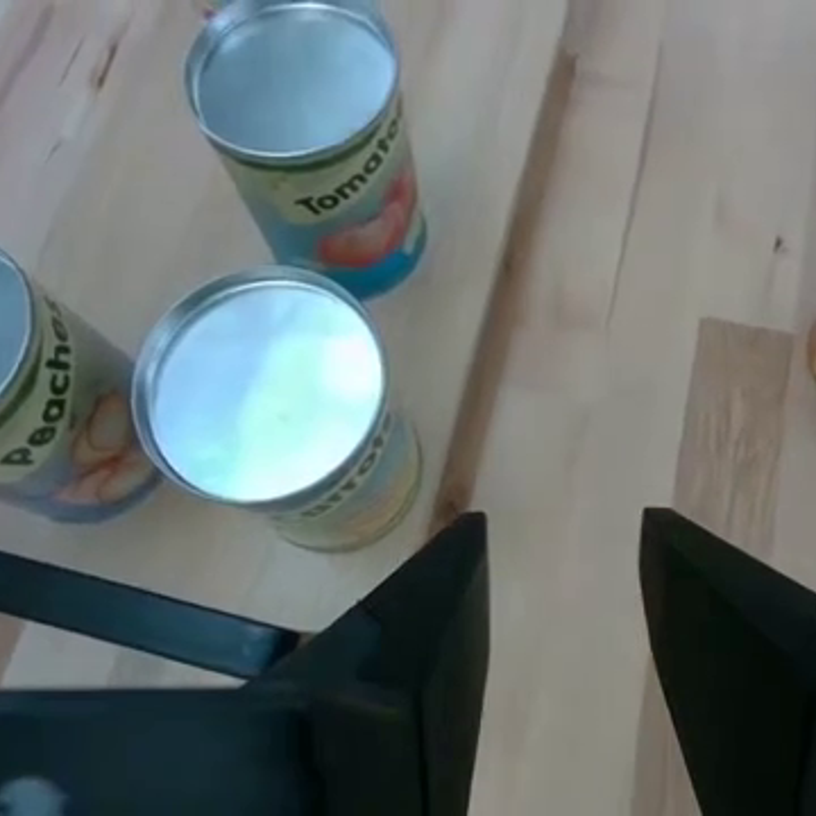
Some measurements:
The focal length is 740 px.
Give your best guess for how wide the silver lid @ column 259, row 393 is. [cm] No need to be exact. Probably around 7 cm.
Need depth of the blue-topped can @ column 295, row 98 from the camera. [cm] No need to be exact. Somewhere near 23 cm.
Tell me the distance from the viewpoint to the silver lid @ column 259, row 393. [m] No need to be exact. It's 0.20 m away.
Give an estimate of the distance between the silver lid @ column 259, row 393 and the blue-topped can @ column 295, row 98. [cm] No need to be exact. Close to 10 cm.
